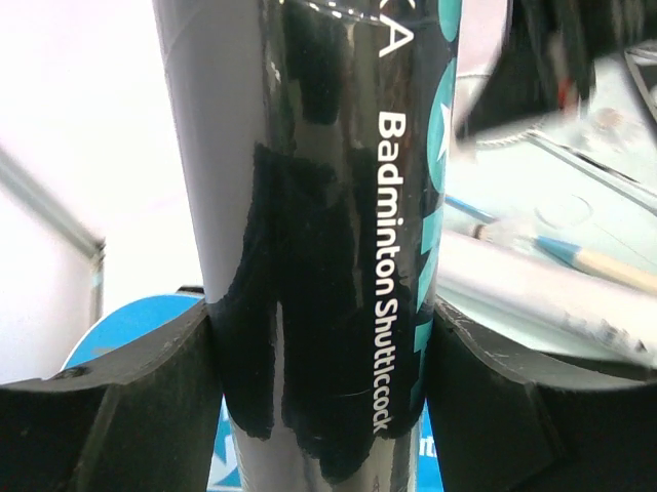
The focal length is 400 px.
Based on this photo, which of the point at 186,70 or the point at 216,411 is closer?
the point at 186,70

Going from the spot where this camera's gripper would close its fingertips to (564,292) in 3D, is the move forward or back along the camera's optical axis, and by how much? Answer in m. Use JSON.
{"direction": "forward", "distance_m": 0.247}

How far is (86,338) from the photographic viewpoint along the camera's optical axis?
0.560 metres

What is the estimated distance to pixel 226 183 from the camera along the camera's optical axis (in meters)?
0.082

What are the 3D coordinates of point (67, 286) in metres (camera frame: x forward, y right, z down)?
(0.659, -0.439, 0.062)

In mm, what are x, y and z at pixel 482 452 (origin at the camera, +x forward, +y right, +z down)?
(74, 28, 38)

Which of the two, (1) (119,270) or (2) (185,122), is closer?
(2) (185,122)

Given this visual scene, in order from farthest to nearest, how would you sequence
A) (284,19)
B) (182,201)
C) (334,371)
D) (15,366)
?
(182,201), (15,366), (334,371), (284,19)

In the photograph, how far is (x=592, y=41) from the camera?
0.800ft

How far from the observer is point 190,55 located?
76 millimetres

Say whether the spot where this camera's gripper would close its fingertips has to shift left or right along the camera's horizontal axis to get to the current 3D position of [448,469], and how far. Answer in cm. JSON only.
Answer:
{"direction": "right", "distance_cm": 2.9}

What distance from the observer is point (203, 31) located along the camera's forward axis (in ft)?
0.239

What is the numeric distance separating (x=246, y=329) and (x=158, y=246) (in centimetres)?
64.7

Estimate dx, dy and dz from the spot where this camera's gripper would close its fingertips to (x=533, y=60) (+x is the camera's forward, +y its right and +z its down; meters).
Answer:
(0.129, 0.143, -0.150)

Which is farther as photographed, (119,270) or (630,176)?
(119,270)

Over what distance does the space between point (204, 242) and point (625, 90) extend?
2.546 ft

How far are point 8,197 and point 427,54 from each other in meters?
0.746

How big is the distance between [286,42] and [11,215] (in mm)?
718

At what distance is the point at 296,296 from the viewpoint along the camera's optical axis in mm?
87

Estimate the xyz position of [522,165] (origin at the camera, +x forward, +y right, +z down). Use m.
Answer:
(0.590, 0.281, -0.124)

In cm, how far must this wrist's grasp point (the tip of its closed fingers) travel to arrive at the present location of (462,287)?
35.4

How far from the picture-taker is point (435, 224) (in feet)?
0.310

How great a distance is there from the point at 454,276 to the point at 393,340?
15.20 inches

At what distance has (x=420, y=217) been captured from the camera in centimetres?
8.9

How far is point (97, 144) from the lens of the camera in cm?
64.5

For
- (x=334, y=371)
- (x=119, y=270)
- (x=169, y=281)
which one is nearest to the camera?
(x=334, y=371)
